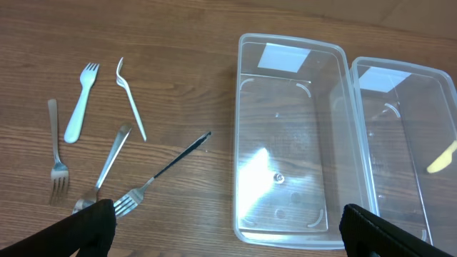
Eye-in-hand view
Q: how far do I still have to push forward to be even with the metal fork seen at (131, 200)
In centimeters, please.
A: 19.6 centimeters
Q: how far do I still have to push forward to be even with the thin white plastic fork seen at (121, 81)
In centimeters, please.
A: 34.8 centimeters
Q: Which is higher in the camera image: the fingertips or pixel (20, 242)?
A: the fingertips
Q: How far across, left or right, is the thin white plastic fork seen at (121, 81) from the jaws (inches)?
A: left 7.8 inches
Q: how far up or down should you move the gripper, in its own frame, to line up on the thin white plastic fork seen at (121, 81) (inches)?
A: down 1.4 inches
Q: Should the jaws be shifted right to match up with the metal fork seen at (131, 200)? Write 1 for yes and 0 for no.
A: 0
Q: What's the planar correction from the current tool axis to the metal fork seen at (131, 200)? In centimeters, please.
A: left 14.9 centimeters, down 17.9 centimeters
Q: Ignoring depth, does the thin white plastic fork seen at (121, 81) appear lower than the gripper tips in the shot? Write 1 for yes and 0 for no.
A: 0
